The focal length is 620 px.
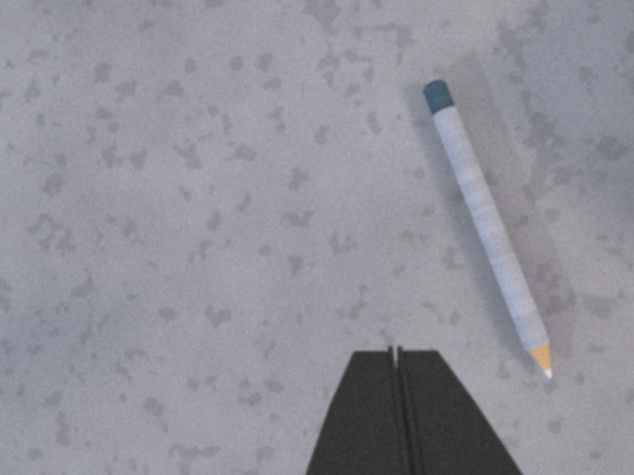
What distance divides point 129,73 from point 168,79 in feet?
0.048

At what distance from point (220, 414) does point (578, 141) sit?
0.444 ft

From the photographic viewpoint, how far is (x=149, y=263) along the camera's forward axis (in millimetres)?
207

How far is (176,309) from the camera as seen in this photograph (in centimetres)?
20.3

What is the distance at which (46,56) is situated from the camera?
0.221 meters

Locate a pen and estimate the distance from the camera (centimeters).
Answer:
(489, 223), 17.1 centimeters

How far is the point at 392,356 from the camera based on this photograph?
4.26 inches

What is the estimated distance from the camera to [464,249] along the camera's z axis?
180 mm

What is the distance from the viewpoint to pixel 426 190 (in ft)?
0.602

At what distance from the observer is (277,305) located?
194 mm

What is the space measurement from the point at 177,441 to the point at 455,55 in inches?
5.82

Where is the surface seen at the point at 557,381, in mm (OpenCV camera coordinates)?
(68, 41, 171)

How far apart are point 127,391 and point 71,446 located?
0.028 meters

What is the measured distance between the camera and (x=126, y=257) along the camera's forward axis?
8.23 inches

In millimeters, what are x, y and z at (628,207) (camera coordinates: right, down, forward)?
(86, -8, 168)
